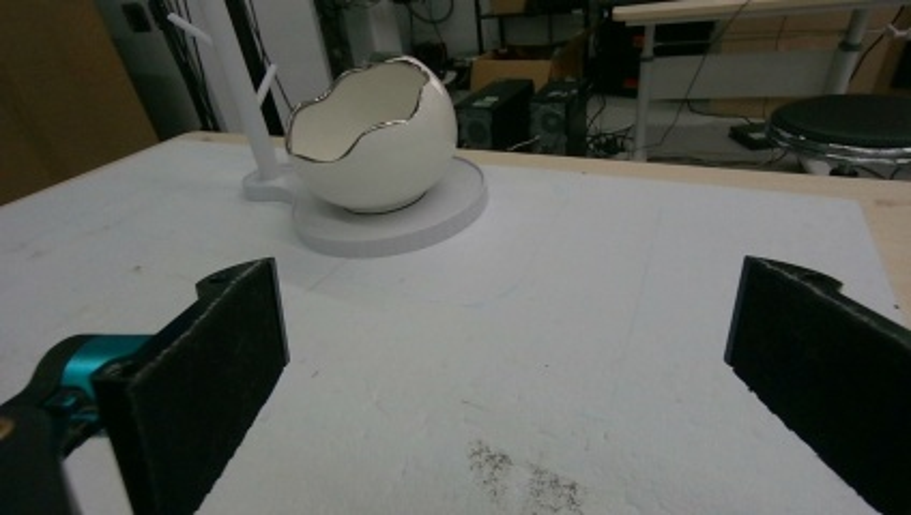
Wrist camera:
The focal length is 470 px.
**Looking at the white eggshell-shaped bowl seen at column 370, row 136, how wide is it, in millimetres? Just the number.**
120

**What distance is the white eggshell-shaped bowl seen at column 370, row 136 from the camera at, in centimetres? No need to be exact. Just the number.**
31

